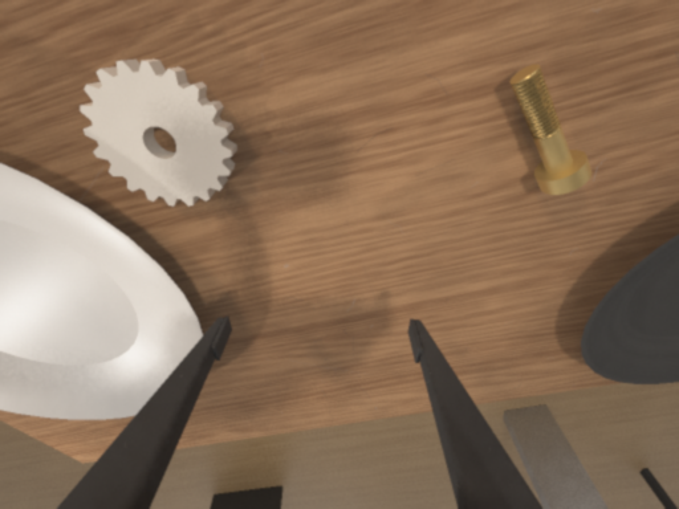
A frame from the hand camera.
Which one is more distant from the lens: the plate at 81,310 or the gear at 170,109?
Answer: the plate
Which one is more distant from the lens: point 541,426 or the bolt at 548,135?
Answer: point 541,426
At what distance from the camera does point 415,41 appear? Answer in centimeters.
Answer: about 11.0 cm
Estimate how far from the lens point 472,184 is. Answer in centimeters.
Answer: about 14.4 cm
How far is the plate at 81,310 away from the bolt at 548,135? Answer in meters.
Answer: about 0.260 m
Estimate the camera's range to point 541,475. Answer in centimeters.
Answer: about 134.2 cm
